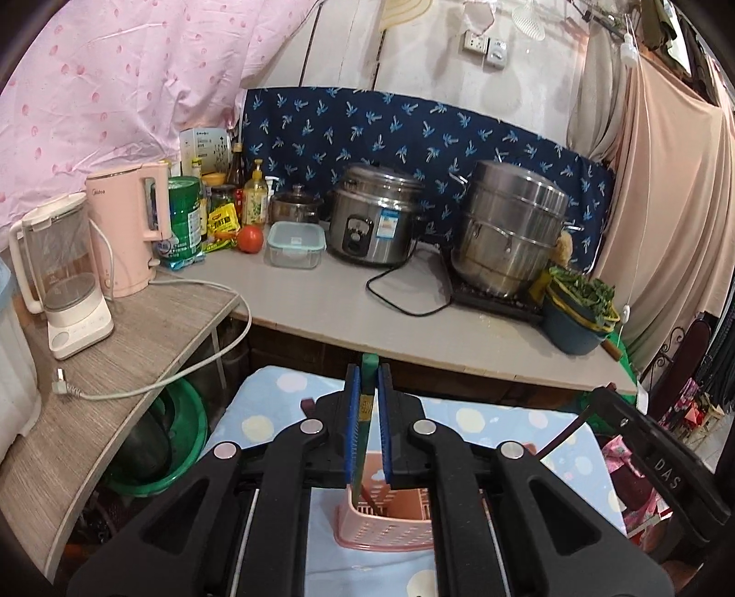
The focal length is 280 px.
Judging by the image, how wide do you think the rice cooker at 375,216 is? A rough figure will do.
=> ~0.23 metres.
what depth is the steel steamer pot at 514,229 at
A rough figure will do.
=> ~0.58 metres.
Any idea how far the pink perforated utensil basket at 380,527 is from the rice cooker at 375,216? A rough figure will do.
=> ~0.65 metres.
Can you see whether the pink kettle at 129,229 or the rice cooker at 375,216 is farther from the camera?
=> The rice cooker.
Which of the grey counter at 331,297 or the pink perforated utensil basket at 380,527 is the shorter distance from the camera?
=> The pink perforated utensil basket.
